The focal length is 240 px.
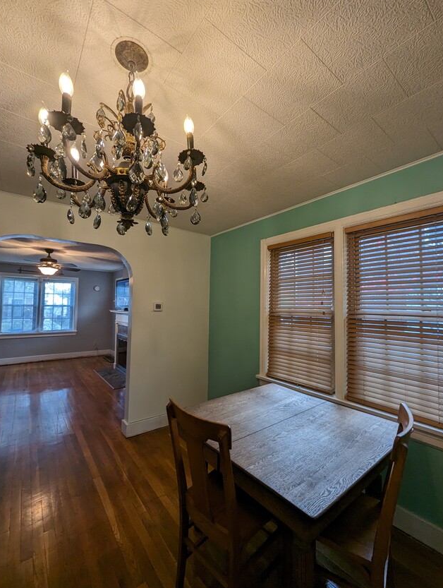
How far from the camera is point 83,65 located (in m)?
1.02

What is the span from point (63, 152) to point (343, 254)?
6.65ft

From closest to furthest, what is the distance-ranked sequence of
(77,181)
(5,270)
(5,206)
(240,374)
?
(77,181)
(5,206)
(240,374)
(5,270)

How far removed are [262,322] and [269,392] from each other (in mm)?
804

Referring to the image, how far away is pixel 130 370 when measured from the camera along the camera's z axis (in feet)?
9.29

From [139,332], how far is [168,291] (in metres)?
0.64

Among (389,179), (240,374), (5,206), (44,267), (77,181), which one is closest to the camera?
(77,181)

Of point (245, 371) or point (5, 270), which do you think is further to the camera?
point (5, 270)

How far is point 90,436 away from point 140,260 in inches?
85.5

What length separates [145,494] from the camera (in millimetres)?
1984

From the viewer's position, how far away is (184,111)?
1296mm

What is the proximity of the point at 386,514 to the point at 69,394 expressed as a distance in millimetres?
4711

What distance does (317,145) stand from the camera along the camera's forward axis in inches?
61.0

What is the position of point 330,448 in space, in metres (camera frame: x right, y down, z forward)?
(0.58, 0.82, 1.29)

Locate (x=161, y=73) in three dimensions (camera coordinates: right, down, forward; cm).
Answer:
(-27, -99, 107)

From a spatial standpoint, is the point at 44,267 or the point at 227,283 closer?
the point at 227,283

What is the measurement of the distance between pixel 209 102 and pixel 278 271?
1733mm

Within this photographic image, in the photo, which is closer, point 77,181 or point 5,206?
point 77,181

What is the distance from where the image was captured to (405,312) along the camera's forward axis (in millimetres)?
1720

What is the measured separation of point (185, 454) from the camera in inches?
101

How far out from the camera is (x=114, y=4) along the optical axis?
82 centimetres

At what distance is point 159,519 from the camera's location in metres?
1.75

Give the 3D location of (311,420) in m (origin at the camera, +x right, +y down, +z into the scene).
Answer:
(0.60, 0.85, 1.62)
